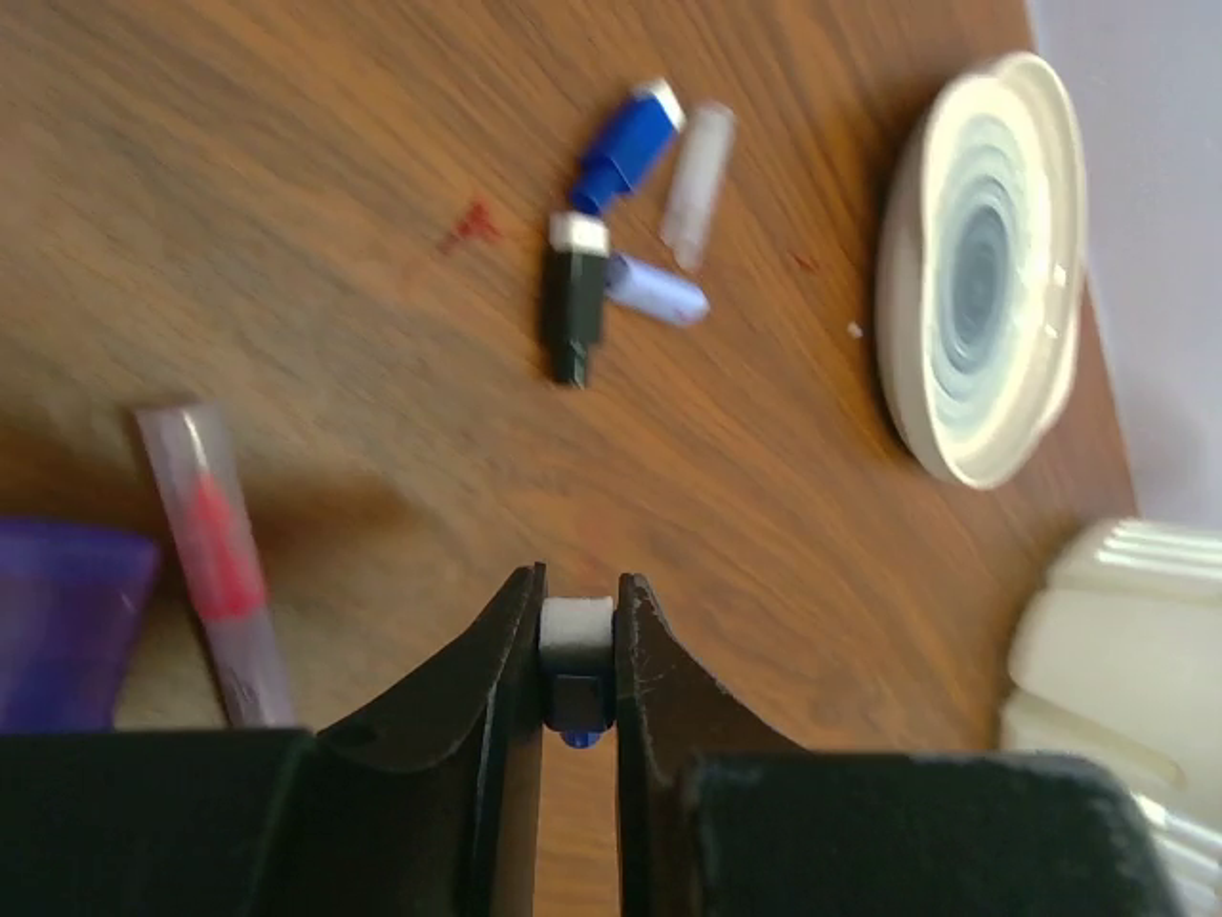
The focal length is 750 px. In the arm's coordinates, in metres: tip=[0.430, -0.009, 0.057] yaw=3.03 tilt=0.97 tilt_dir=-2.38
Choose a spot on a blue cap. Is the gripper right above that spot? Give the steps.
Blue cap: pixel (646, 123)
Spot straight below the gripper: (462, 544)
Gap right in the image ≈ 0.045 m
Gap up in the image ≈ 0.102 m
Image right, in the arm's axes = (cos(yaw), sin(yaw)) = (cos(3.03), sin(3.03)) = (-0.994, 0.111)
Image up, in the arm's axes = (-sin(yaw), cos(yaw)) = (-0.111, -0.994)
Move = gap right · image right + gap up · image up = 0.045 · (-0.994, 0.111) + 0.102 · (-0.111, -0.994) = (-0.056, -0.096) m
New position = tip + move = (0.430, -0.009) + (-0.056, -0.096) = (0.374, -0.105) m
Length of the move = √((-0.056)² + (-0.096)²) = 0.111 m
Lined up (within 0.02 m)? 0.111 ≥ 0.02, so no
